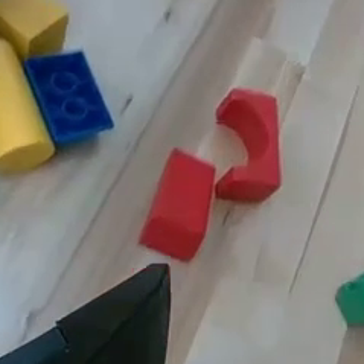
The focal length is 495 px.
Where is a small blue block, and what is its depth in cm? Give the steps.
Location: (69, 95)
Edges: (40, 107), (95, 84)
Apparent size = √((95 - 40)² + (107 - 84)²) = 60 px
Physical size ≈ 3.1 cm
Depth = focal length · physical size / apparent size = 495 · 3.1 / 60 = 25.6 cm
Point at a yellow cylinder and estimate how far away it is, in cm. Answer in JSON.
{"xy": [5, 101], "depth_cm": 23.5}
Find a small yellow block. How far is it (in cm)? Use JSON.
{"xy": [29, 15], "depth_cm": 25.2}
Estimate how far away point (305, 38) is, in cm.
37.4
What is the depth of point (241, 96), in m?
0.29
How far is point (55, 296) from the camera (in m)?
0.24
